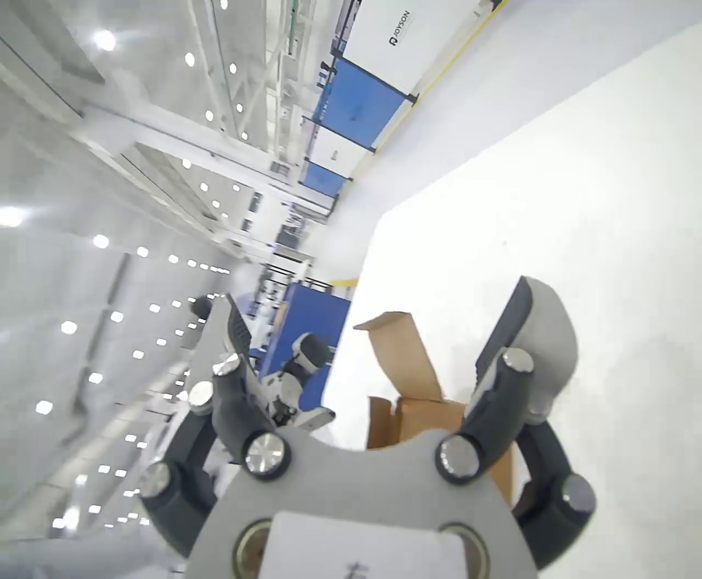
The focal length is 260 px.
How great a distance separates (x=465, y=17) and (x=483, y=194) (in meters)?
3.20

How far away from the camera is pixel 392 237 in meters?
0.69

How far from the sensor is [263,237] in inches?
235.38

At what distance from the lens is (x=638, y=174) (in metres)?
0.21

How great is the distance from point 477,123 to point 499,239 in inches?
77.06

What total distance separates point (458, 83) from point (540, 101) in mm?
1392

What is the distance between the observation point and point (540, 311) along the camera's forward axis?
0.08 metres

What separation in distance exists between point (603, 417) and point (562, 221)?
183 mm

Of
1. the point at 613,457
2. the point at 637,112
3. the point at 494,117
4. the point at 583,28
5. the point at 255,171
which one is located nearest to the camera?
the point at 613,457

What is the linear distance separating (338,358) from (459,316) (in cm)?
46.1

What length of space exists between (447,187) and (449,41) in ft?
10.60

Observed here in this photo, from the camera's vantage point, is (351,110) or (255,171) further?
(255,171)

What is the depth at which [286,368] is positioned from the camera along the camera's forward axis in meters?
0.37

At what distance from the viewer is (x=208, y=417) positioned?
75 mm

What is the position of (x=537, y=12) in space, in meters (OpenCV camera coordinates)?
(1.193, -1.731, 1.603)

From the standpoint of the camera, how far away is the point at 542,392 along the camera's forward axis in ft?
0.23

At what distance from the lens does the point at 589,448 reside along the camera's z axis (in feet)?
0.58

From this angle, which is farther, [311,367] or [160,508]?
[311,367]

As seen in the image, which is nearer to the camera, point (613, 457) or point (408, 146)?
point (613, 457)

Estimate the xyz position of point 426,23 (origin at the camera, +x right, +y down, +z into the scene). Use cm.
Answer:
(69.4, -252.0, 254.4)

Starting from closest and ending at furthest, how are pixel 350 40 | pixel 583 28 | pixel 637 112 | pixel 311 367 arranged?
pixel 637 112 → pixel 311 367 → pixel 583 28 → pixel 350 40

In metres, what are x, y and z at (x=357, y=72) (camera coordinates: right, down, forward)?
(-0.006, -2.580, 3.306)

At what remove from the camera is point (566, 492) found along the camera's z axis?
0.06 meters
